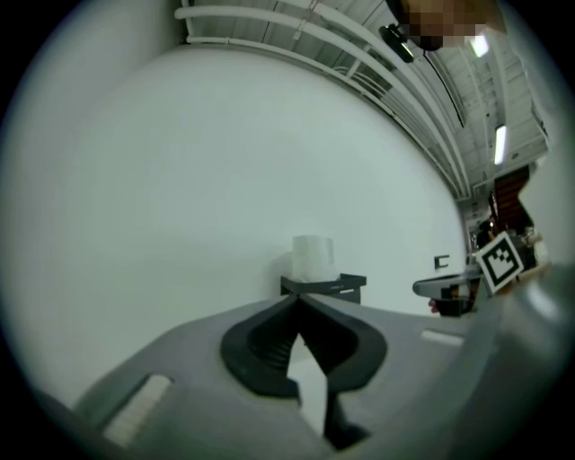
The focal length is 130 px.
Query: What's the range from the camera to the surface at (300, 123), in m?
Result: 0.48 meters.
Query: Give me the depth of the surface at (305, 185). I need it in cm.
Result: 41 centimeters.
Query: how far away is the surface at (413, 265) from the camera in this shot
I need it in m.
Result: 0.58 meters.
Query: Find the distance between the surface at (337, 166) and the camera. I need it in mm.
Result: 487 millimeters.
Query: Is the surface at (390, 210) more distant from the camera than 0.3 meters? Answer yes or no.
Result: Yes.
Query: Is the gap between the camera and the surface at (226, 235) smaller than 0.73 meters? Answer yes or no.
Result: Yes.
